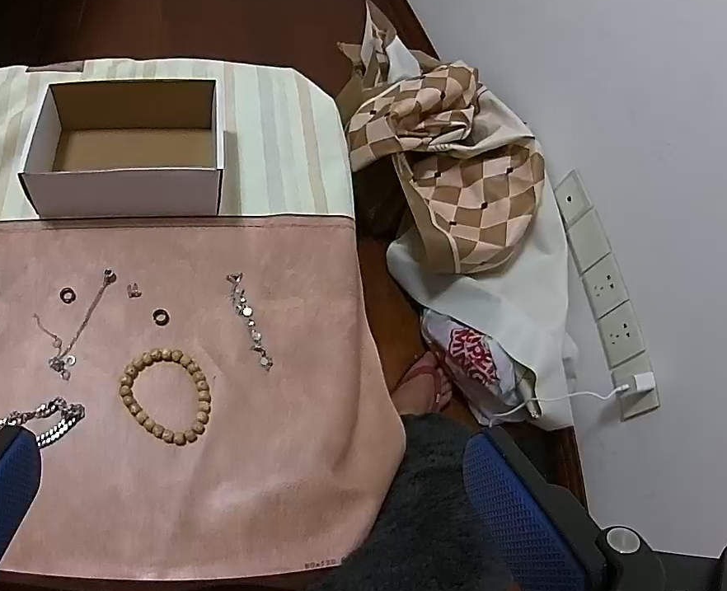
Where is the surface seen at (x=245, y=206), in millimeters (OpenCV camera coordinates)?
(-112, -86, 474)

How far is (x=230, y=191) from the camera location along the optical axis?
1.565 feet

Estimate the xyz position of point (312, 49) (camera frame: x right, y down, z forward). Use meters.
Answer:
(-0.116, -0.682, 1.292)

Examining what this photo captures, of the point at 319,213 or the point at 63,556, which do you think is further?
the point at 319,213

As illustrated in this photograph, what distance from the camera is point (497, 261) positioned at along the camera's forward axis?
859 millimetres

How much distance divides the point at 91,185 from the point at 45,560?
0.314 metres

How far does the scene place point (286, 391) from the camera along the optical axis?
0.410 m

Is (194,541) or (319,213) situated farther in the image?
(319,213)

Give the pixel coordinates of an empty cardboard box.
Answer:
(127,158)

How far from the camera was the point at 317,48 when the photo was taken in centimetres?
129.6

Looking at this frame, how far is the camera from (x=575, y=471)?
0.877 meters

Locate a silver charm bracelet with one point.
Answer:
[250, 321]

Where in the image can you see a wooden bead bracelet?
[167,397]

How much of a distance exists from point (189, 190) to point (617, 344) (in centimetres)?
72.2

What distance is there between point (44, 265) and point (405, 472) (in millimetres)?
378

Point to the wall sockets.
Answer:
(605, 293)

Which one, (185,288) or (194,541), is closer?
(194,541)

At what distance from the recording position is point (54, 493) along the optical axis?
315 millimetres

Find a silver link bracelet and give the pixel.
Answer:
(44,422)

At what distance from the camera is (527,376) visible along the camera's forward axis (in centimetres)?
78.0

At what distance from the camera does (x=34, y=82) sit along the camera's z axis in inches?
18.17

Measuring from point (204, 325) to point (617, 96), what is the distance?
74.8 cm

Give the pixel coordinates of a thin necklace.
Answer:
(87, 321)
